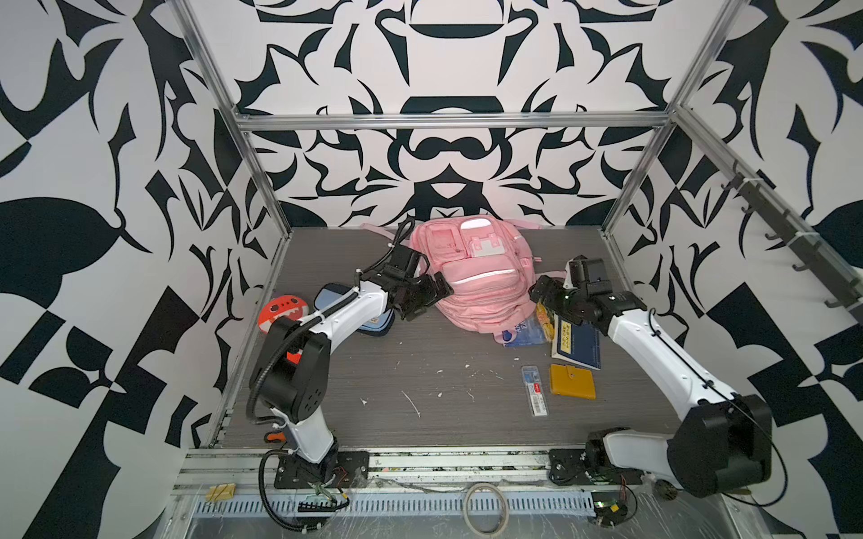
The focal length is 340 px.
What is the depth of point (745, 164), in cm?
73.6
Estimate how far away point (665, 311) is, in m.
0.978
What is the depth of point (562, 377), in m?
0.875
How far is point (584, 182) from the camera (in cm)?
115.6
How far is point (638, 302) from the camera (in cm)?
59.1
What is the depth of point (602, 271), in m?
0.656
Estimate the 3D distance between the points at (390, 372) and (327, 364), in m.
0.439
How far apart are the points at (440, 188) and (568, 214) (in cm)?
48.9
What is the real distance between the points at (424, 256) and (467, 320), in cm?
27.9
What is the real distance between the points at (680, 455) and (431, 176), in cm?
93.1
